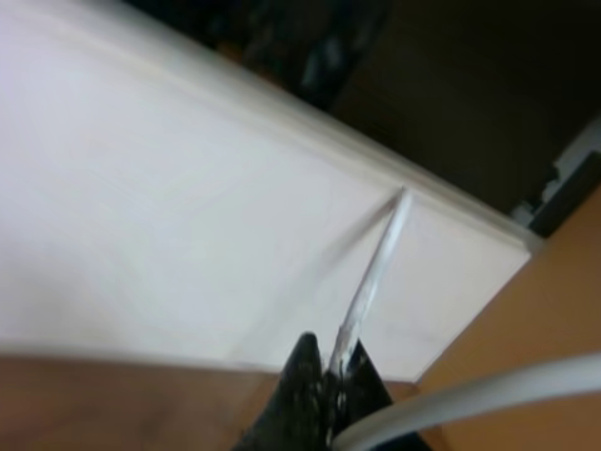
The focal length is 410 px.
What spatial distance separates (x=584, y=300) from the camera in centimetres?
61.3

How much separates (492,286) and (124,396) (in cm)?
60.9

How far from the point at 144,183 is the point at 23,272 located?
15.4 cm

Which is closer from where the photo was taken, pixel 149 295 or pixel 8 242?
pixel 8 242

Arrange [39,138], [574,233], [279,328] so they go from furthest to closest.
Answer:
[574,233]
[279,328]
[39,138]

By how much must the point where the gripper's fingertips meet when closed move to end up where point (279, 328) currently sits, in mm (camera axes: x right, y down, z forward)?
(-34, 118, 509)

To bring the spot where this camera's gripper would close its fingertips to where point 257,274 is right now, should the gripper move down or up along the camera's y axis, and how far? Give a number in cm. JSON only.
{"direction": "down", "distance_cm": 2.9}

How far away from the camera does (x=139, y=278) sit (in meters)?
0.471

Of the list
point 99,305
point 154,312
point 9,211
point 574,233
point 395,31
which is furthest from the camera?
point 395,31

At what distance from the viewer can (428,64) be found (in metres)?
0.796

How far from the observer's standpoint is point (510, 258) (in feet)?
2.255

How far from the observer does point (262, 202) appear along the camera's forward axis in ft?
1.529

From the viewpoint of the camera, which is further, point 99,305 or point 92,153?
point 99,305

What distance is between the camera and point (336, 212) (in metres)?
0.509

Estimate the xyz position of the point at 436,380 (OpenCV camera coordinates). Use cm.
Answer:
(26.9, 30.5, 78.9)

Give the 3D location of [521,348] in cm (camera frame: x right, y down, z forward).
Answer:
(37.7, 21.0, 67.2)

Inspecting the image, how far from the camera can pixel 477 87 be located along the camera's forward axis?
0.815 metres

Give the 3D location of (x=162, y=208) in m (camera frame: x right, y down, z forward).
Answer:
(-0.144, -0.018, 0.431)

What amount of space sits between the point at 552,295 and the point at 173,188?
0.615 meters

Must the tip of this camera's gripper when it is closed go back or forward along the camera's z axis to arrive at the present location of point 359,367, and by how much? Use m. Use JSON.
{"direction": "back", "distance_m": 0.020}

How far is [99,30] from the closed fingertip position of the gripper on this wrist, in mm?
336

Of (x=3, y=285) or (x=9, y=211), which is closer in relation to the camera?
(x=9, y=211)

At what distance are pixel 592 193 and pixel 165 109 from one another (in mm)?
661

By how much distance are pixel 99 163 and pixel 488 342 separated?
684 millimetres

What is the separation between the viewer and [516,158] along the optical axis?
89.4 cm

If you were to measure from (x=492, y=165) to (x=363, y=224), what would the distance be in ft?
1.723

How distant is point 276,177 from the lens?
17.82 inches
